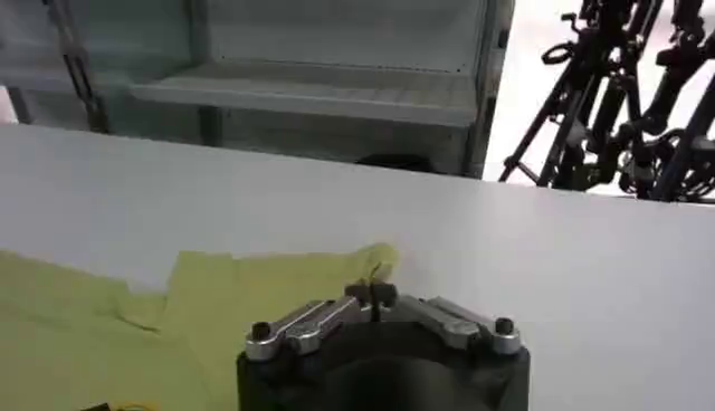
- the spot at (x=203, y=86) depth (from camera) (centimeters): 98.2
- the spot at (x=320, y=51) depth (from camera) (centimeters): 116.7
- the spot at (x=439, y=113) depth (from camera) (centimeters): 81.2
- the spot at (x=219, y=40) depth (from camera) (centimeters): 123.3
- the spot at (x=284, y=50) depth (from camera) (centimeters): 119.3
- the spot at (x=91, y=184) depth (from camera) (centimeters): 35.7
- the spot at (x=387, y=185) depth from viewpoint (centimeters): 35.9
